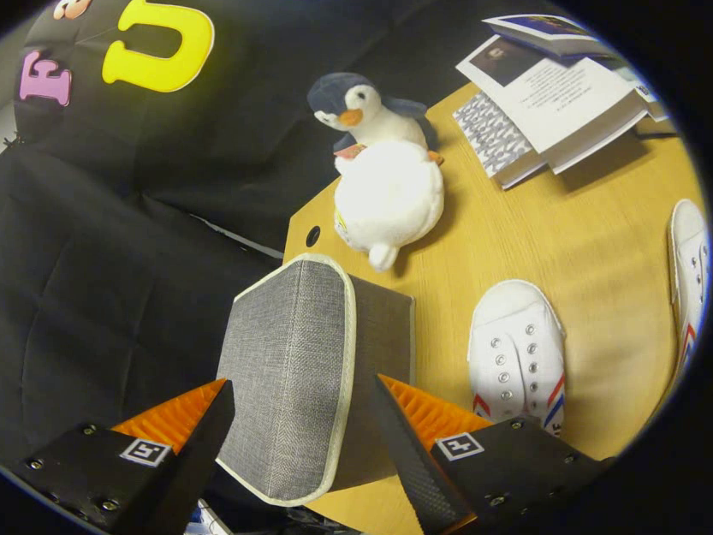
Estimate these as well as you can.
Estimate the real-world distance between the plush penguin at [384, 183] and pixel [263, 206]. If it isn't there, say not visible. around 26.9 in
